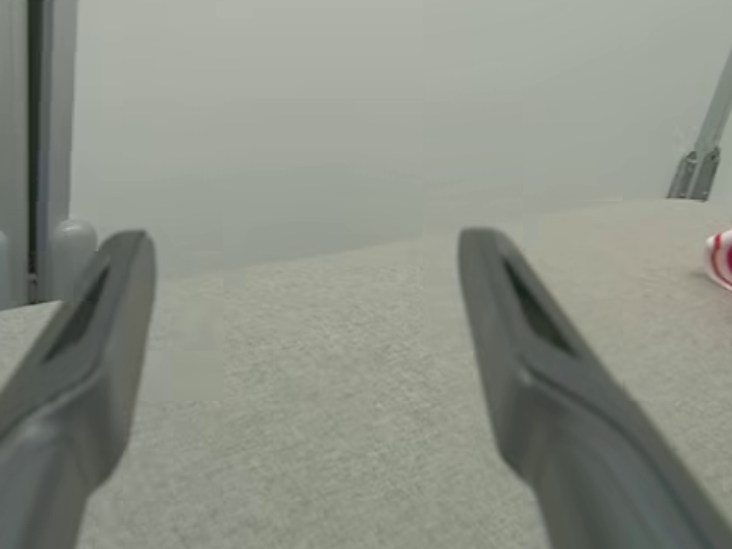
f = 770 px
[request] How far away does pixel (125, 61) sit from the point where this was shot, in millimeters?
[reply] About 599 mm
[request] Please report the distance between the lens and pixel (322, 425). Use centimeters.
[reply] About 28.2 cm
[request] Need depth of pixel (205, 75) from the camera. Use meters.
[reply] About 0.646 m
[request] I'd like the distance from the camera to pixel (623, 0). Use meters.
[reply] About 0.917 m
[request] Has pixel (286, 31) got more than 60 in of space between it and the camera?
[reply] No
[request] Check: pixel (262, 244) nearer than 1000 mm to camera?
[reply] Yes
